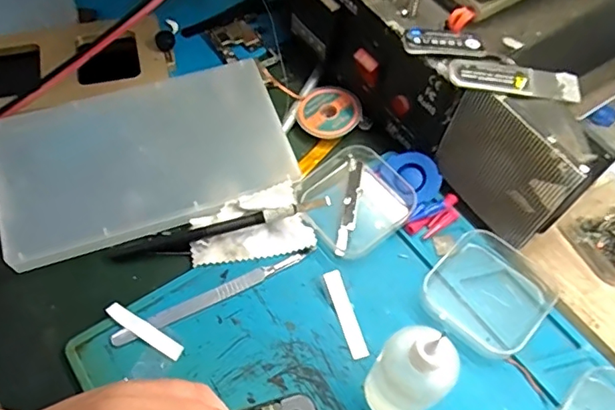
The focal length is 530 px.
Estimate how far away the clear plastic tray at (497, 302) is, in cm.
31.3
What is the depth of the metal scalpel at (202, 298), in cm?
31.7
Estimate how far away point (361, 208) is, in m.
0.333
